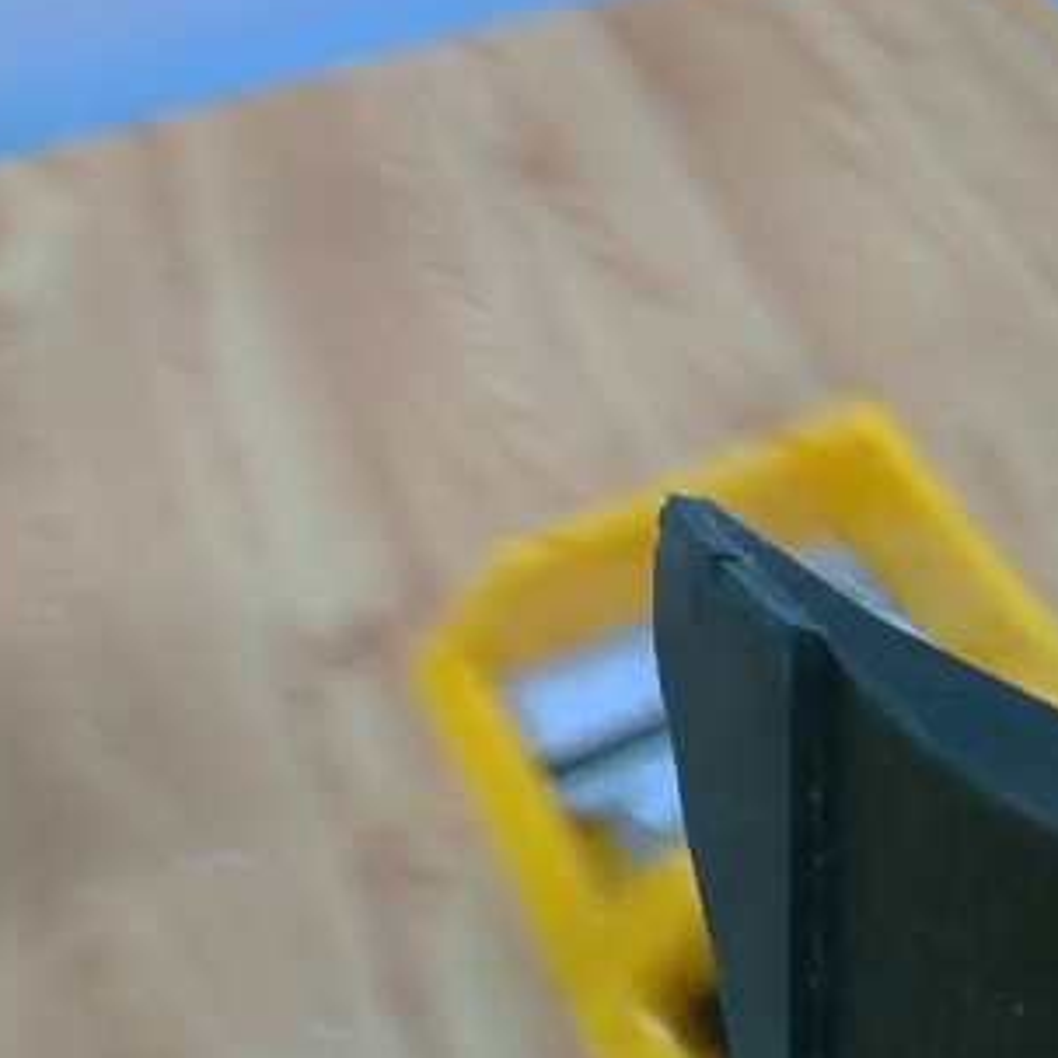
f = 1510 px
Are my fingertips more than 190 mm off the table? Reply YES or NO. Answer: YES
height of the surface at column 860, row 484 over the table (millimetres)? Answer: 57 mm
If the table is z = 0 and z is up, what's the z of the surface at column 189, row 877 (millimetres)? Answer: 0 mm
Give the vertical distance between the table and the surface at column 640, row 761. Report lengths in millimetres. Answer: 17 mm
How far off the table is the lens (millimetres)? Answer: 501 mm
